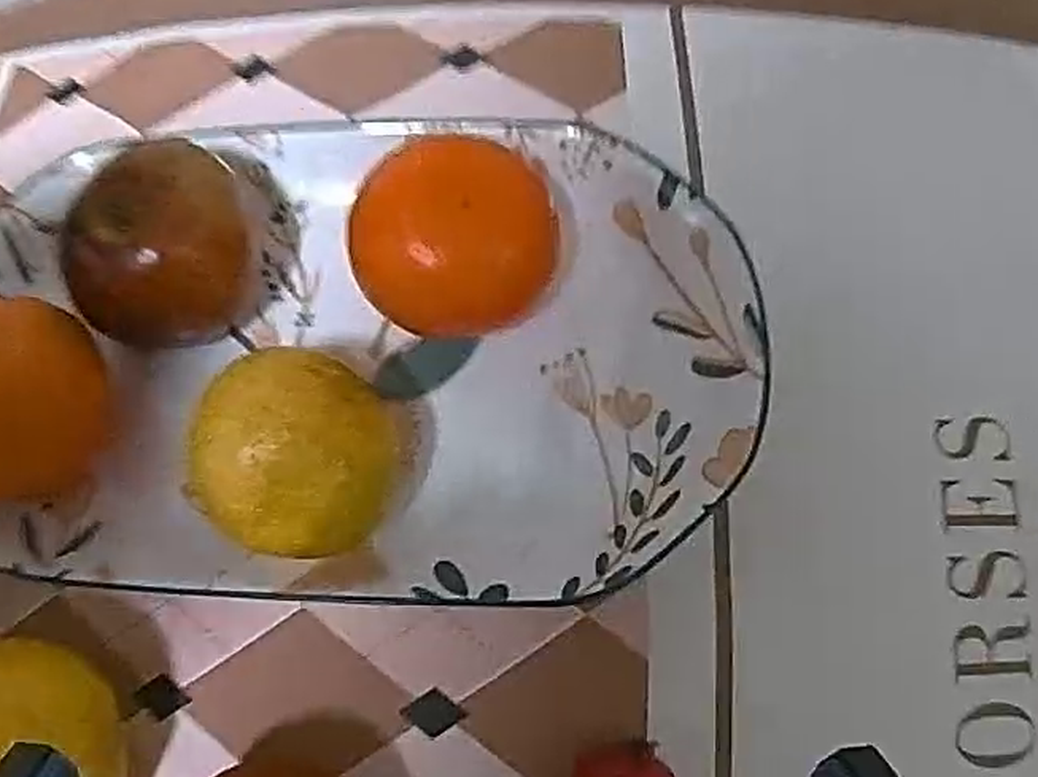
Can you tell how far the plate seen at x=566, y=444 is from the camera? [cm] 28.9 cm.
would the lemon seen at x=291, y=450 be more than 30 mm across yes
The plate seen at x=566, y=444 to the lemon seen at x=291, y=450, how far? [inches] Roughly 3.5 in.
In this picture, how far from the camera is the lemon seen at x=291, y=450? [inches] That's 9.6 in.
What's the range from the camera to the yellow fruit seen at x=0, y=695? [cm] Depth: 23.6 cm.
